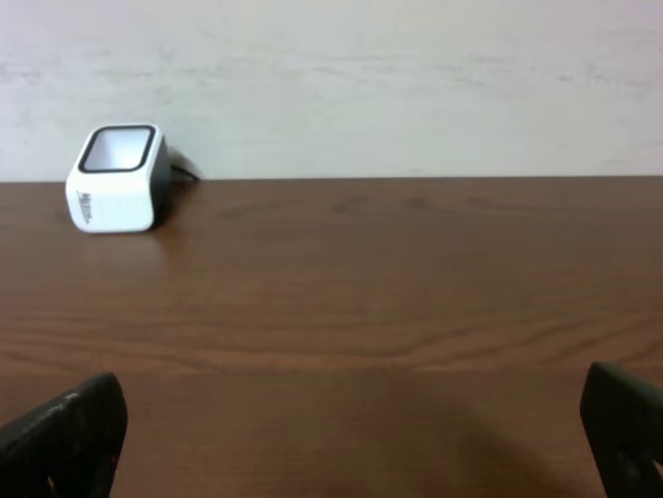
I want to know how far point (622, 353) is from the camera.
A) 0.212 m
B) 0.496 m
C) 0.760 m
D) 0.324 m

D) 0.324 m

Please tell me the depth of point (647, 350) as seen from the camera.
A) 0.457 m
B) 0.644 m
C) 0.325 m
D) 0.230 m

C) 0.325 m

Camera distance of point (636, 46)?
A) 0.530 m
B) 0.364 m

A) 0.530 m

